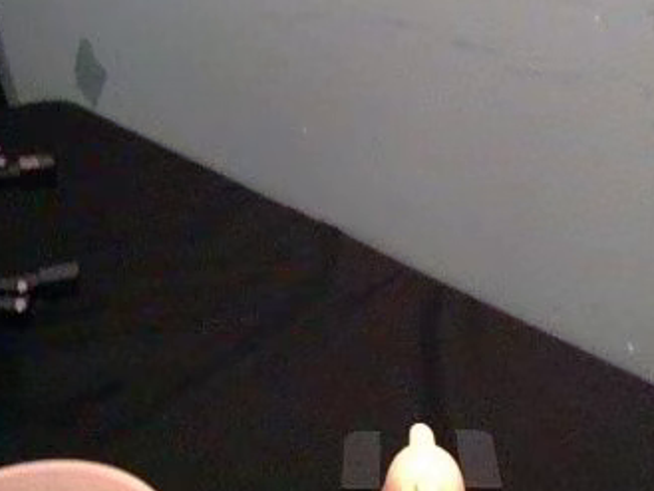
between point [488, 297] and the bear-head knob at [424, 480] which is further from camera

Point [488, 297].

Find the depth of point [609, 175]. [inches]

Approx. 17.2in.

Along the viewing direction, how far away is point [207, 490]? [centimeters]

Approx. 41.5cm.

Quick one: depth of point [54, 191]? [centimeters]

Approx. 70.6cm.

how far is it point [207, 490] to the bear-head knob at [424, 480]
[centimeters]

Approx. 29.9cm.

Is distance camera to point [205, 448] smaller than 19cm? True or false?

False.

